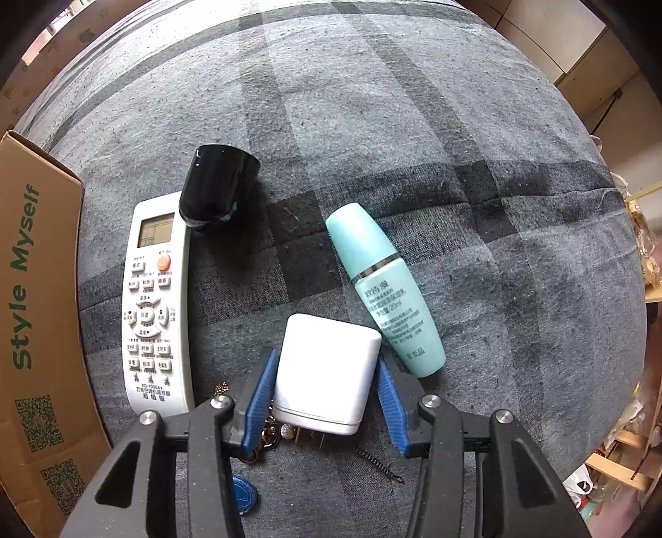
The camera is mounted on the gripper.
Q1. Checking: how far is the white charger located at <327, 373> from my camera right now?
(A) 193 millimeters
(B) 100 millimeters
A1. (B)

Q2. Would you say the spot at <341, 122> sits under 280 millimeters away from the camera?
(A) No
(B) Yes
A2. (B)

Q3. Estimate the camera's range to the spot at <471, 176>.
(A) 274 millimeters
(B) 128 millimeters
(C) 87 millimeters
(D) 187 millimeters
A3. (B)

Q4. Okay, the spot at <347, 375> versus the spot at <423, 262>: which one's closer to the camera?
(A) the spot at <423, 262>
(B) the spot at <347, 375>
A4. (B)

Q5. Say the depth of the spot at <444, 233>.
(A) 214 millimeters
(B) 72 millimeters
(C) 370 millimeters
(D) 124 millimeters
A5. (D)

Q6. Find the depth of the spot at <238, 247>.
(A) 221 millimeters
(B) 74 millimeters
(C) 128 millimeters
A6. (C)

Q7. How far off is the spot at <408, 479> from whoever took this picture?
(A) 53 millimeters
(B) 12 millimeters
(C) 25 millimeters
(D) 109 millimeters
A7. (D)

